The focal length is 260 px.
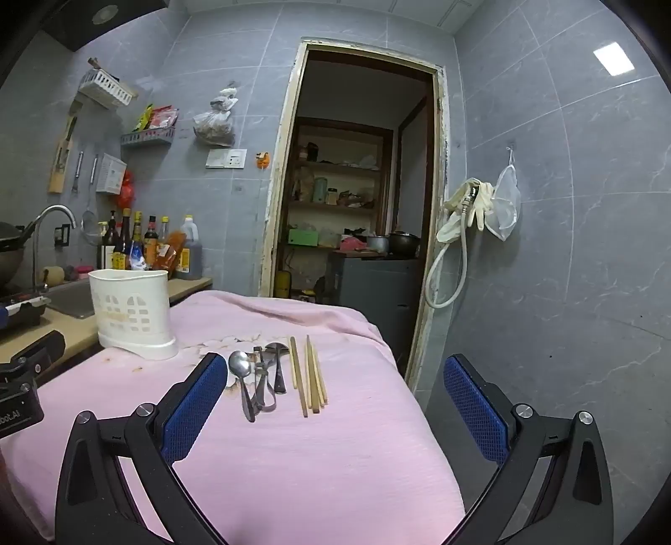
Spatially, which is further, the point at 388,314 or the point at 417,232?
the point at 417,232

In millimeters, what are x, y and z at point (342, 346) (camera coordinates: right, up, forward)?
(18, -124, 466)

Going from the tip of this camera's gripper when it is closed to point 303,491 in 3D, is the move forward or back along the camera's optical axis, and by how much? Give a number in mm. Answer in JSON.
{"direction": "forward", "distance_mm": 26}

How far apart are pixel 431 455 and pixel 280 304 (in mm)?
502

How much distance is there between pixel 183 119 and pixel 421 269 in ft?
4.34

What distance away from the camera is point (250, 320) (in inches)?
21.52

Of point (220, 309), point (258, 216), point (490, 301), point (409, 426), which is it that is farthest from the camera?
point (258, 216)

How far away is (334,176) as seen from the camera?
227.0 centimetres

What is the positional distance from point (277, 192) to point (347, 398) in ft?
2.90

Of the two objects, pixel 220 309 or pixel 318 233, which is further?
pixel 318 233

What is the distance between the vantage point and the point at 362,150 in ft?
7.39

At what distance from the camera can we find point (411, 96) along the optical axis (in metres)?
1.57

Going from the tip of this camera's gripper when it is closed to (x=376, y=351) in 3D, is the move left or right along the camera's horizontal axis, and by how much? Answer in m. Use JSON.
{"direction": "right", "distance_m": 0.079}

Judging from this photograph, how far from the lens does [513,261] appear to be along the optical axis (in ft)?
2.32

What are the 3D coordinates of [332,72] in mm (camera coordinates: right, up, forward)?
(-5, 1525, 1443)

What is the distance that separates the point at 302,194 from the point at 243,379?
6.998ft

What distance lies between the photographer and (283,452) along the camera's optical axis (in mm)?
199

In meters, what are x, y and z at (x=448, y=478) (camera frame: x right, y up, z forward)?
(0.107, -0.185, 0.167)

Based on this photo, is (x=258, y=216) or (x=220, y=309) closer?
(x=220, y=309)

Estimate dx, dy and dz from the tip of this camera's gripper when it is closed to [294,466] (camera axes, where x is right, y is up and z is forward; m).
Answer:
(-0.035, -0.128, 0.053)

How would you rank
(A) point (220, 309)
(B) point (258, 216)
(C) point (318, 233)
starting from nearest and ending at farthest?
1. (A) point (220, 309)
2. (B) point (258, 216)
3. (C) point (318, 233)

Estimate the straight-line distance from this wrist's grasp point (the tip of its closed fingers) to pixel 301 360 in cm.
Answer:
29.3

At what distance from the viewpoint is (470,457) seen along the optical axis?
70.8 centimetres

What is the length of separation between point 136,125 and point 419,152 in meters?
1.75

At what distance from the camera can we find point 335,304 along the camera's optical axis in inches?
59.22

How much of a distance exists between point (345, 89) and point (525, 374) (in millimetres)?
2199

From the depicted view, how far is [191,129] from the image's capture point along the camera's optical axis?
876mm
